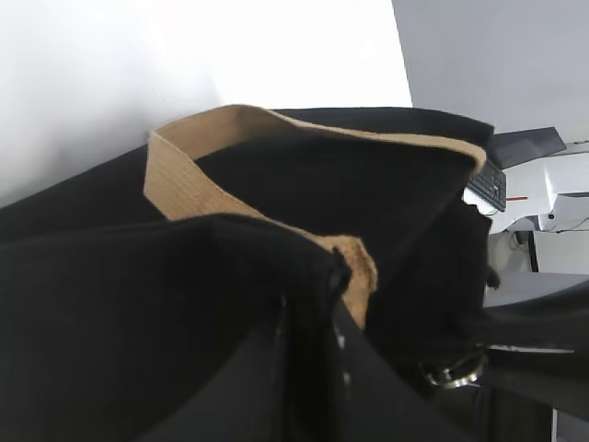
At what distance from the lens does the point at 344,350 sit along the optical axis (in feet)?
0.264

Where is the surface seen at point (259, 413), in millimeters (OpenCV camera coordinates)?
(-6, 30, 67)

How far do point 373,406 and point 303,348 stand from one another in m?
0.024

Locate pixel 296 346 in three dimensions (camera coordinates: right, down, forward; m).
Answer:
(0.000, 0.029, 0.094)

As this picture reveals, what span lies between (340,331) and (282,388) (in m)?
0.016

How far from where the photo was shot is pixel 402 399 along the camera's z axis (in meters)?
0.073

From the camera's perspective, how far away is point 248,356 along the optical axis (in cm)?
8.5

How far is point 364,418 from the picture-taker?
68 mm

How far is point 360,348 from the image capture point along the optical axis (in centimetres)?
8.0

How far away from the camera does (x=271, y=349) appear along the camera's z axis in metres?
0.086

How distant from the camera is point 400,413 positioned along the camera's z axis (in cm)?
6.7

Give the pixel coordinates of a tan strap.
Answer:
(176,184)

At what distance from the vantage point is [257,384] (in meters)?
0.077
